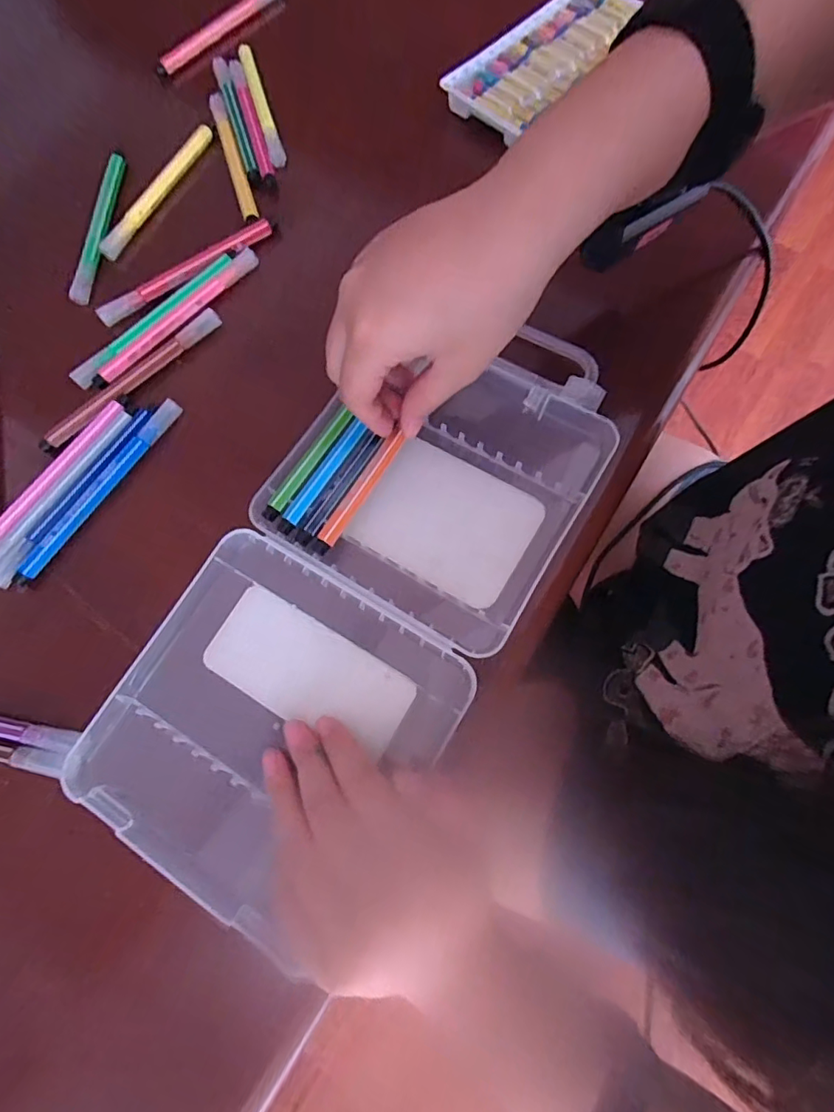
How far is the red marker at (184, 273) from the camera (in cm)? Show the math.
Edge pixels: (99, 320), (272, 224)
Physical size across the view ≈ 13.4 cm
Size in pixels = √((272 - 99)² + (320 - 224)²) = 198 px
Focal length ≈ 520 px
Distance from the camera = focal length × physical size / size in pixels = 520 × 13.4 / 198 = 35.2 cm
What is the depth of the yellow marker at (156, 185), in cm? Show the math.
Edge pixels: (209, 127), (103, 257)
Physical size across the view ≈ 12.2 cm
Size in pixels = √((209 - 103)² + (257 - 127)²) = 168 px
Distance from the camera = focal length × physical size / size in pixels = 520 × 12.2 / 168 = 37.8 cm
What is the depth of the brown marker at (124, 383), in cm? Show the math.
Edge pixels: (43, 449), (217, 315)
Physical size across the view ≈ 13.7 cm
Size in pixels = √((217 - 43)² + (449 - 315)²) = 220 px
Distance from the camera = focal length × physical size / size in pixels = 520 × 13.7 / 220 = 32.4 cm
